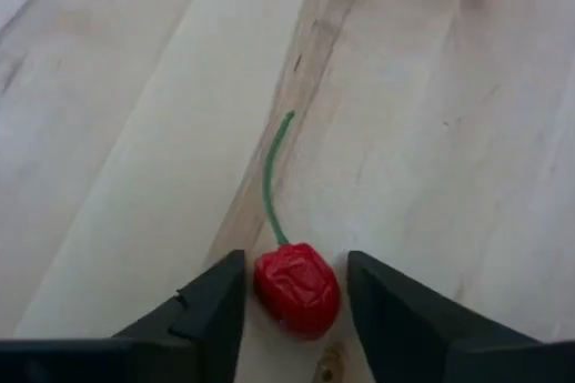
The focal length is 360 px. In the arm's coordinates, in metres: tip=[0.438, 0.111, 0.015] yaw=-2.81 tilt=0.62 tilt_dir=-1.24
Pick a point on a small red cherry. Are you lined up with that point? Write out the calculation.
Small red cherry: at (294, 291)
Spot straight below the gripper: (298, 265)
Error right in the picture ≈ -0.002 m
Error up in the picture ≈ -0.009 m
Picture right, in the arm's axes = (cos(yaw), sin(yaw)) = (cos(-2.81), sin(-2.81)) = (-0.946, -0.326)
Picture up, in the arm's axes = (-sin(yaw), cos(yaw)) = (0.326, -0.946)
Move = error right × picture right + error up × picture up = -0.002 × (-0.946, -0.326) + (-0.009) × (0.326, -0.946) = (-0.001, 0.009) m
Goal = tip + move = (0.438, 0.111) + (-0.001, 0.009) = (0.437, 0.120) m
Distance to move = √((-0.001)² + 0.009²) = 0.009 m
Lined up (within 0.02 m)? 0.009 < 0.02, so yes
